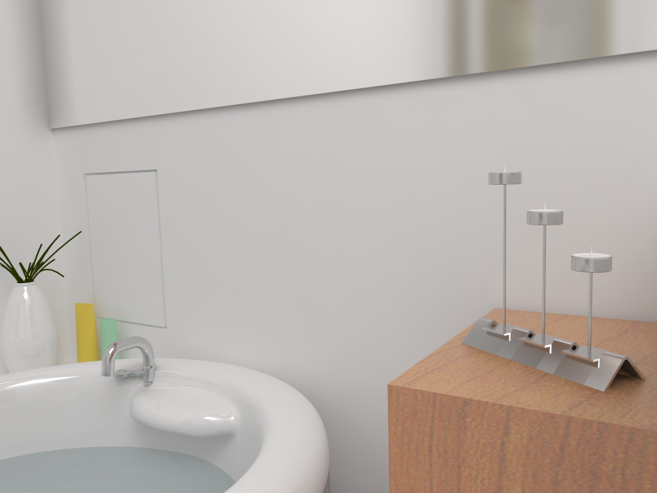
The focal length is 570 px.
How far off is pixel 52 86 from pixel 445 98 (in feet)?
3.10

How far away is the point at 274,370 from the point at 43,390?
418mm

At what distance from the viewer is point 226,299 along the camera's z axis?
1.10 meters

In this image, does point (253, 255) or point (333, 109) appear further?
point (253, 255)

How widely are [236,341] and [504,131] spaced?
0.63 m

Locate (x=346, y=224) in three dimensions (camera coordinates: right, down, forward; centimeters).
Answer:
(3, -4, 94)

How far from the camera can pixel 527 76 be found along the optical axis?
2.53ft

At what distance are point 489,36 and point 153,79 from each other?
0.67 metres

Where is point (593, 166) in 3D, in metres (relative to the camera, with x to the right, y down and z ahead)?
(0.34, -0.10, 0.74)

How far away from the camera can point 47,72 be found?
1310 mm

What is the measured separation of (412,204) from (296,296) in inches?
11.0

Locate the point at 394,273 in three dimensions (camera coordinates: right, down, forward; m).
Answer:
(0.11, 0.04, 0.91)

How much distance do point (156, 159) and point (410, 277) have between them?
23.5 inches

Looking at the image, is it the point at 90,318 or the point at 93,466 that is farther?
the point at 90,318

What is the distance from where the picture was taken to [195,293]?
1146mm

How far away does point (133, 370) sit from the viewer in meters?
1.06

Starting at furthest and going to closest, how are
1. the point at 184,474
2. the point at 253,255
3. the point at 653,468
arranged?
the point at 253,255
the point at 184,474
the point at 653,468

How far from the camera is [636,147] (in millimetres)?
711

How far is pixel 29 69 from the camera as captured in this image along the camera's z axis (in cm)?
128

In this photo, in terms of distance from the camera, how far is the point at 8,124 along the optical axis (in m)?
1.25

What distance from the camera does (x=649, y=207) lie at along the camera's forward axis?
71 cm

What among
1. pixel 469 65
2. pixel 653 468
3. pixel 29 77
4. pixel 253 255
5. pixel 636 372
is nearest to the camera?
pixel 653 468

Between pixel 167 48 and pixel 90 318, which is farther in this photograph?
pixel 90 318
